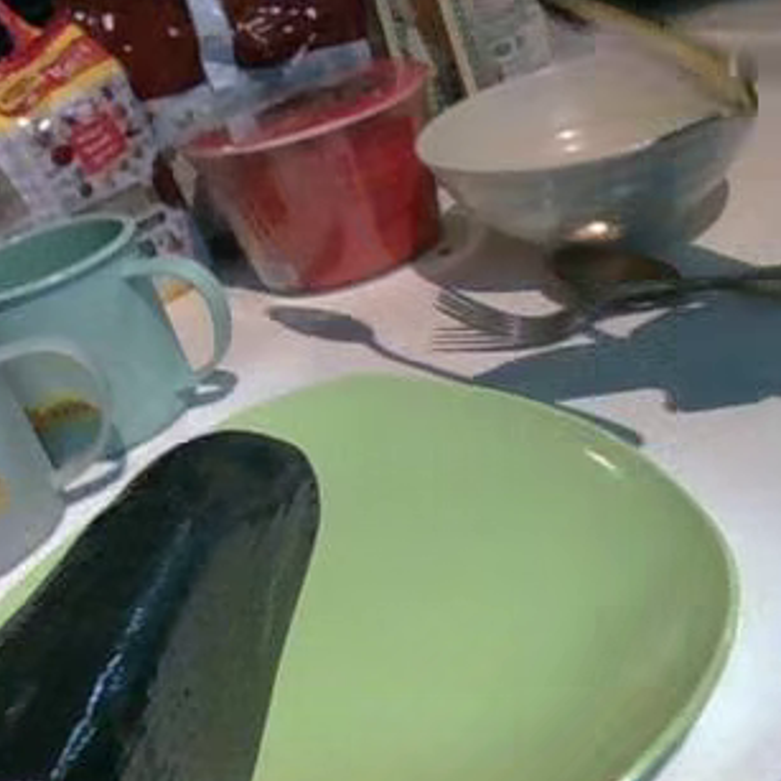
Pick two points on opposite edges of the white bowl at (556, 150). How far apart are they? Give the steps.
Actual size ≈ 14.0 cm
Edge pixels: (423, 157), (743, 141)
Size in the image = √((743 − 423)² + (157 − 141)²) = 320 px
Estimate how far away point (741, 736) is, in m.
0.233
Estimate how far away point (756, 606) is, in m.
0.266
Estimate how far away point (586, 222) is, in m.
0.422
